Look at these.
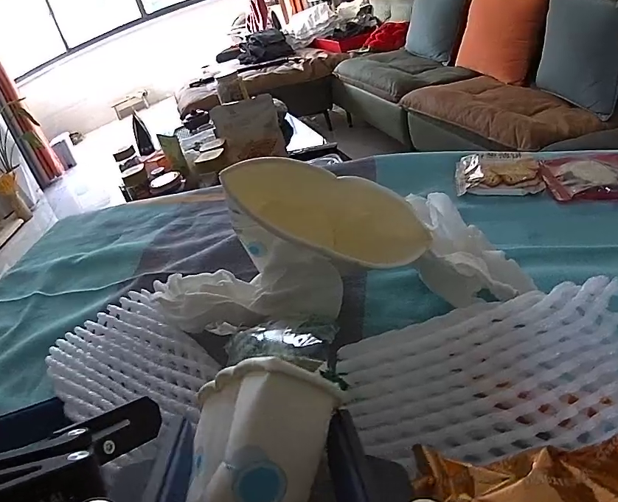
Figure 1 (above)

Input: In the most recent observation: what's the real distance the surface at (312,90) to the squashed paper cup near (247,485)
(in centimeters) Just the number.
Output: 243
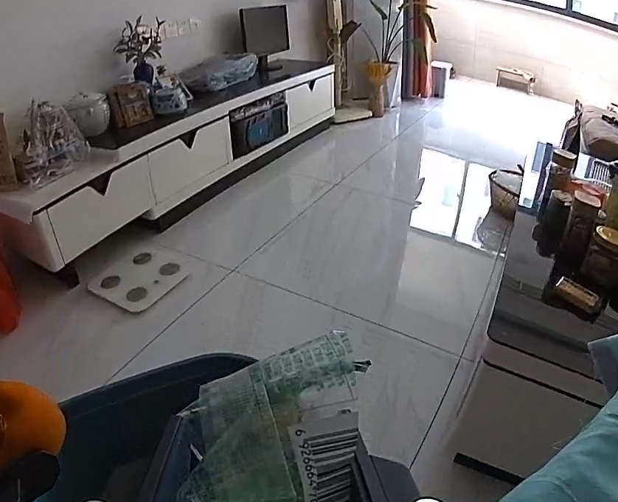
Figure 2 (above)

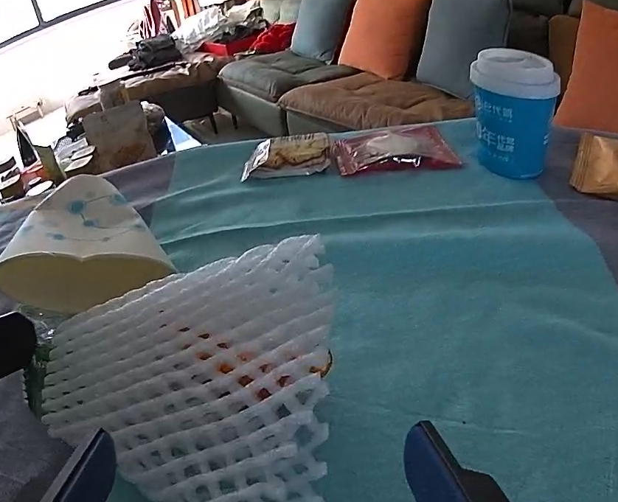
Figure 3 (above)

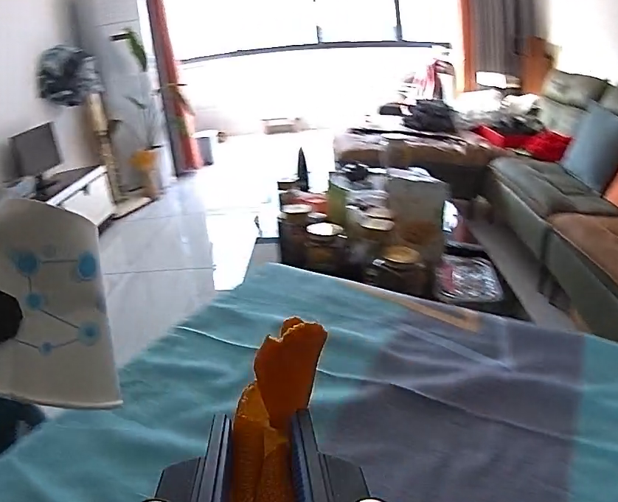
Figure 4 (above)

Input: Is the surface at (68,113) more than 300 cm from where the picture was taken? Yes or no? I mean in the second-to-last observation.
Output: No.
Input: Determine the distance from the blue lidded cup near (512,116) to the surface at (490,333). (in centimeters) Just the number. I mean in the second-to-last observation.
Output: 15
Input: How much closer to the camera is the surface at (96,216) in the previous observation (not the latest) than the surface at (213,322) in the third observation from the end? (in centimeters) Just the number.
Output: 108
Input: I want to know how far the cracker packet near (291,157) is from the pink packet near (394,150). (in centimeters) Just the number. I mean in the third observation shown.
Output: 7
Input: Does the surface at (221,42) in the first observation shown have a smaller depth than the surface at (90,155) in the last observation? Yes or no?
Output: No.
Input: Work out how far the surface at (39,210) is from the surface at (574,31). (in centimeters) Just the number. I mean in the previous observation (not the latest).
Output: 143
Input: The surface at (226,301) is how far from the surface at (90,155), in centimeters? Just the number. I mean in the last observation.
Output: 316
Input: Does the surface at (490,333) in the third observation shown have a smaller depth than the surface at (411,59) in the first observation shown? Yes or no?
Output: Yes.
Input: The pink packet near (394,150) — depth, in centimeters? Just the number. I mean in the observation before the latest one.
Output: 31
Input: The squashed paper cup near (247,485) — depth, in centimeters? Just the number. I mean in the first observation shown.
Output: 9
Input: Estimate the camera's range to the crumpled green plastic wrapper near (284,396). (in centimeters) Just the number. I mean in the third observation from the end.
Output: 10
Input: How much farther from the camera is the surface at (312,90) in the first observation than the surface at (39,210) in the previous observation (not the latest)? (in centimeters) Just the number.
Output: 213
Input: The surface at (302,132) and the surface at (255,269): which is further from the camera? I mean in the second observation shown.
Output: surface at (302,132)
